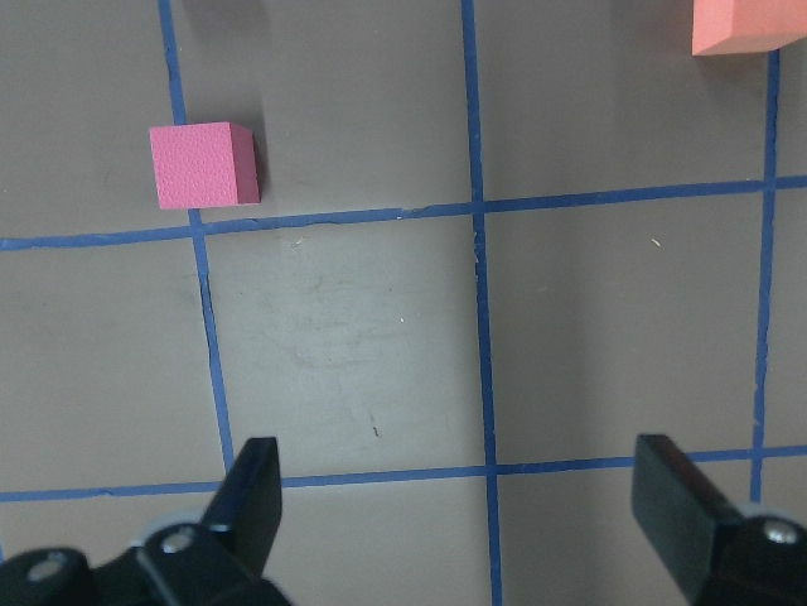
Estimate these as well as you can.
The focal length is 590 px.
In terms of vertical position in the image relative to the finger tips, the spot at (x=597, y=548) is further down.
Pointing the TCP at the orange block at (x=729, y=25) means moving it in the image up.
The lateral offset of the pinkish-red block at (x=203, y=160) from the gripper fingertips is 17 cm to the left.
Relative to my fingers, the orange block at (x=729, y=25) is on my right.
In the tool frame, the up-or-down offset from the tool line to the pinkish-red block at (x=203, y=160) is 8 cm up.
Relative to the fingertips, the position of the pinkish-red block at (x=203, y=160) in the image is higher.
